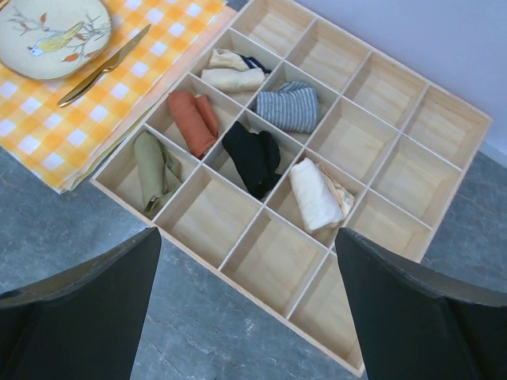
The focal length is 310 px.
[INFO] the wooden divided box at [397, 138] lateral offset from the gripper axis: right by 9 inches
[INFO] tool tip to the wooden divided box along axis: 11 inches
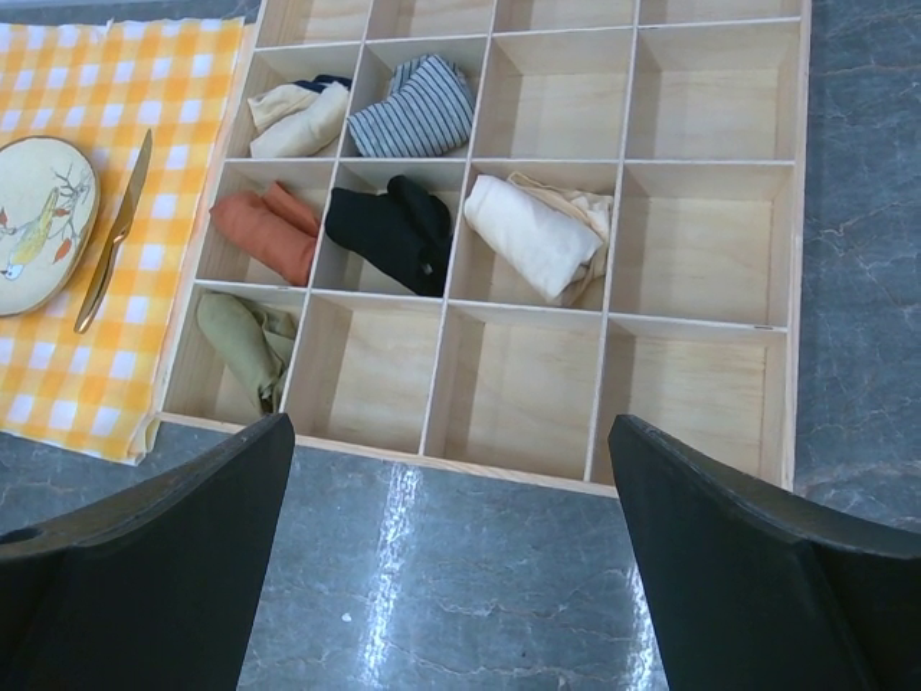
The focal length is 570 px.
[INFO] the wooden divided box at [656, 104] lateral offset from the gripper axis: right by 6 inches
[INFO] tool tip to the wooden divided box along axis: 14 inches
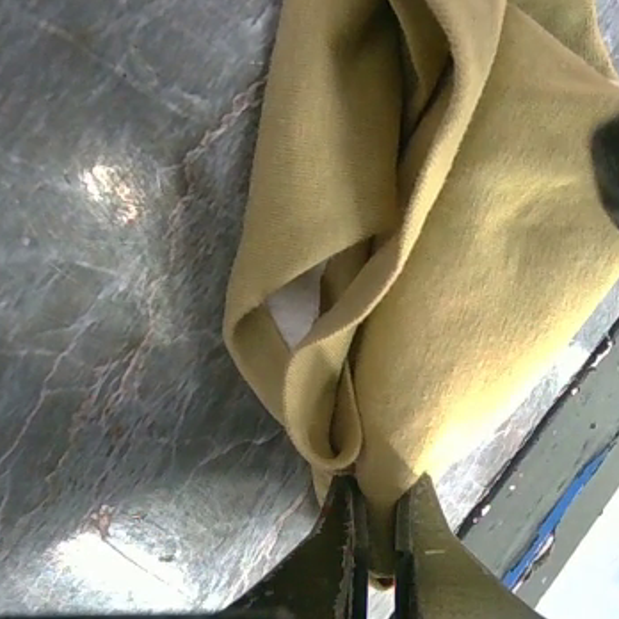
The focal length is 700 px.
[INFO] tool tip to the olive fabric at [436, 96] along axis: 1 inch
